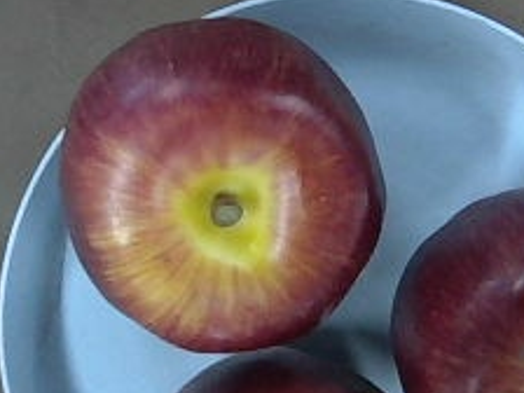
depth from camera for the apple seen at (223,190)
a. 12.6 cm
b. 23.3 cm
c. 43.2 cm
b
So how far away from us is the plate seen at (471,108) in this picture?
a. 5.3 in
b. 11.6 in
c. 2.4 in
b
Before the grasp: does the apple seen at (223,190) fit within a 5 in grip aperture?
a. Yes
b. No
a
